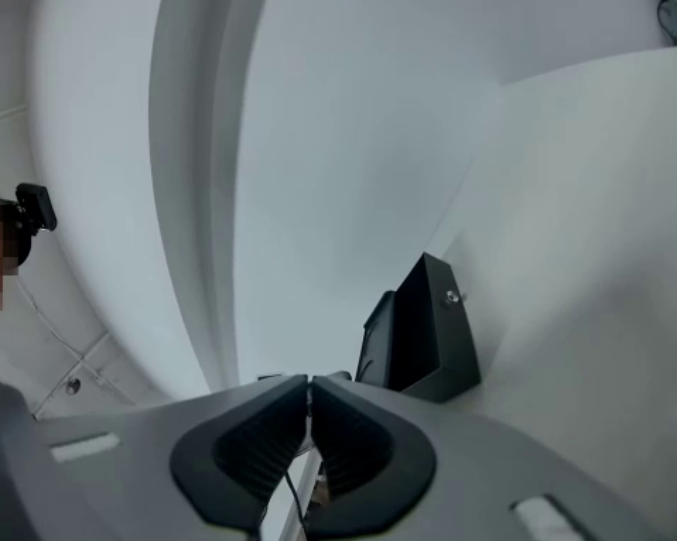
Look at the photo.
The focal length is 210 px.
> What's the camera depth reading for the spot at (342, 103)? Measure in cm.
37.4 centimetres.
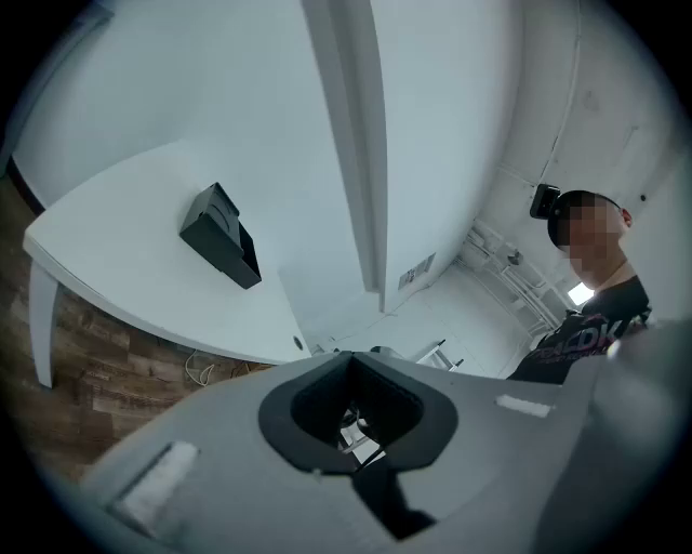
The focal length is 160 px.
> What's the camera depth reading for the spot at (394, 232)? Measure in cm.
96.6 centimetres.
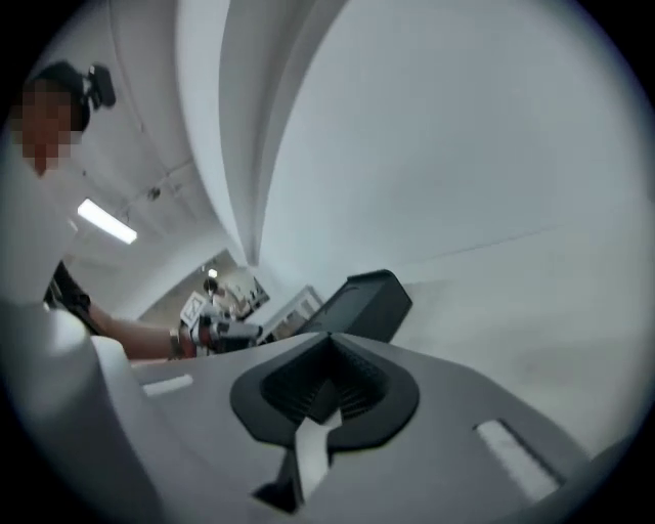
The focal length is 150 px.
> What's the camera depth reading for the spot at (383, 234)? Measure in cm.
38.6 centimetres.
